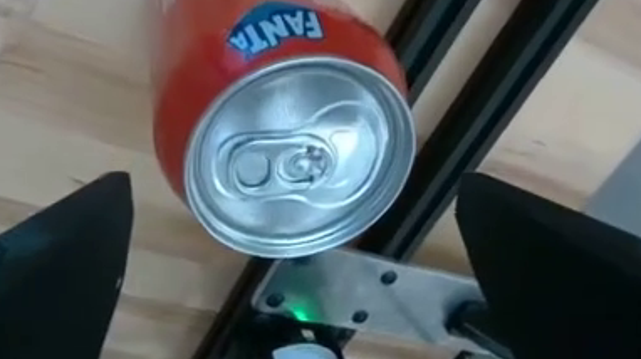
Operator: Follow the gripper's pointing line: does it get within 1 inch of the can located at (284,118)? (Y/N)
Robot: Y
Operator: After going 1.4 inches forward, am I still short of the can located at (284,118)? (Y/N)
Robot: N
